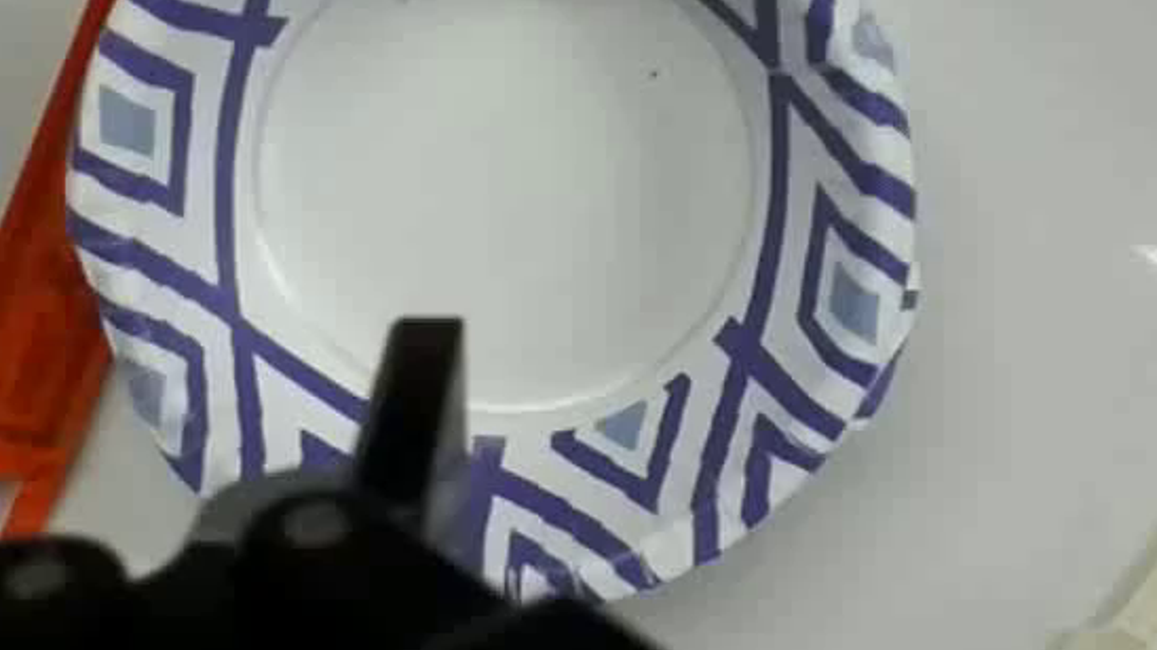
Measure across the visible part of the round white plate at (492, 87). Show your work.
Actual size: about 15.8 cm
Edge pixels: (99, 44), (913, 314)
Size in pixels = sqrt((913 - 99)^2 + (314 - 44)^2) = 858 px
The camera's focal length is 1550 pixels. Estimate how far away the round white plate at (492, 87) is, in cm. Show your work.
Distance from the camera = focal length * actual size / size in pixels = 1550 * 15.8 / 858 = 28.5 cm
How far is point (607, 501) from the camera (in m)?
0.309
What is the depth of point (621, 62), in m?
0.305
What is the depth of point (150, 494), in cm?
32.2
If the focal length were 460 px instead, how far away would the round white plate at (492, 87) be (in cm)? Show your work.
Distance from the camera = focal length * actual size / size in pixels = 460 * 15.8 / 858 = 8.5 cm
